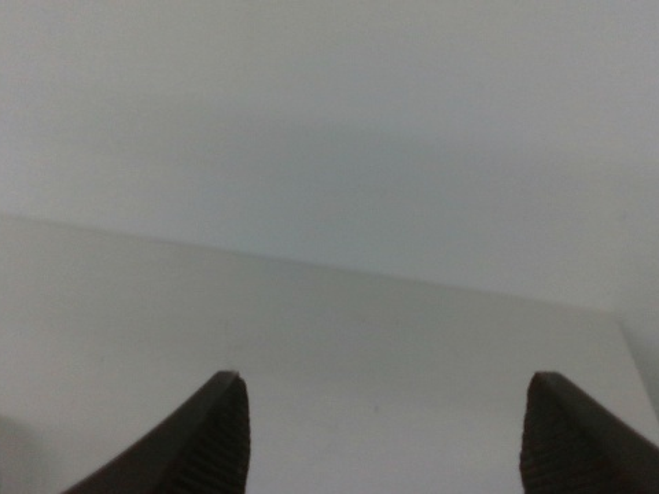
(1) From the camera, how far is pixel (306, 91)? In cm, please. Answer in a sentence.
Solution: Measured from the camera, pixel (306, 91) is 60.8 centimeters away.
(2) How far off is pixel (444, 397) from whoever took this picture? In cm, please. Answer in a sentence.
Solution: Measured from the camera, pixel (444, 397) is 50.2 centimeters away.
(3) How far is pixel (87, 442) from me, looking through this camera? In cm, please. Answer in a sentence.
Solution: Measured from the camera, pixel (87, 442) is 43.3 centimeters away.
(4) depth of pixel (564, 122)
In cm, please. Answer in a sentence.
Solution: The z-distance from the camera to pixel (564, 122) is 57.5 centimeters.
(5) Distance of pixel (95, 387) from the lens? In cm, please. Answer in a sentence.
Solution: Seen from the camera, pixel (95, 387) lies at a depth of 48.2 centimeters.
(6) Depth estimate for pixel (321, 313), please. In cm, please. Answer in a sentence.
Solution: Along the camera's viewing axis, pixel (321, 313) is 60.0 centimeters out.
(7) How distant is pixel (321, 313) from pixel (306, 91)? In cm, please. Answer in a sentence.
Solution: Pixel (306, 91) and pixel (321, 313) sit about 21.7 centimeters from each other.
